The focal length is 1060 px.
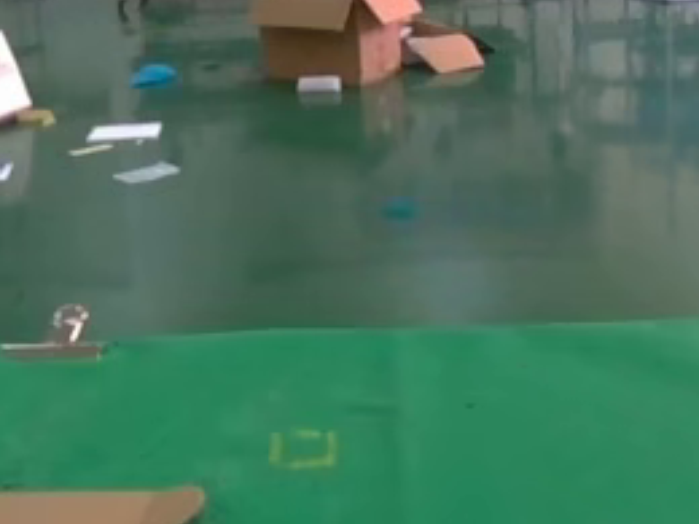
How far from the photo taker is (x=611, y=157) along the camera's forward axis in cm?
371.1

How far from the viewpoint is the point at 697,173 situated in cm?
356.2

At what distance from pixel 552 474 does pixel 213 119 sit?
3722mm

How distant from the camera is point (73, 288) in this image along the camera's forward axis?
111.00 inches

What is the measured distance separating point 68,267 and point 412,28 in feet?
7.866

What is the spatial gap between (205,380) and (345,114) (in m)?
3.580

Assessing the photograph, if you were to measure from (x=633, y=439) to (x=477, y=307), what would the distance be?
2.071 m

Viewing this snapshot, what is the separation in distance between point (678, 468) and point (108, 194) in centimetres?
302.8

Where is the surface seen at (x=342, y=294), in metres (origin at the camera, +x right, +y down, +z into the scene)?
(-0.017, 0.080, 2.784)

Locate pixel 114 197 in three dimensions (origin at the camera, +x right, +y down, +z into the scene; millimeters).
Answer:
(-762, -213, 3424)

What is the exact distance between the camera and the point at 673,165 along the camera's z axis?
364.8 centimetres

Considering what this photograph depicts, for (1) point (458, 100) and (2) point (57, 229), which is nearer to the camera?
(2) point (57, 229)

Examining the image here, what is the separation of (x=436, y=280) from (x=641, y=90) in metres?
2.096

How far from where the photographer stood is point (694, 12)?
5835 millimetres

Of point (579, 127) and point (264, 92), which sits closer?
point (579, 127)

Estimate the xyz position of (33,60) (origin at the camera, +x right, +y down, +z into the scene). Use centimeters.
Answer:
(-155.0, -99.2, 511.3)

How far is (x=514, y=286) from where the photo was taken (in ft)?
9.215

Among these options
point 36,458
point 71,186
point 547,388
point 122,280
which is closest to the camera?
point 36,458

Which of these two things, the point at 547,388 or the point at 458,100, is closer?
the point at 547,388

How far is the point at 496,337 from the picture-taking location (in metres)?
0.761

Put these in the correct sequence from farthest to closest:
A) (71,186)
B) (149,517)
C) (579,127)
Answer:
(579,127)
(71,186)
(149,517)

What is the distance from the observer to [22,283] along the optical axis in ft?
9.374

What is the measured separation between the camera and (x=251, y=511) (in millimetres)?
588
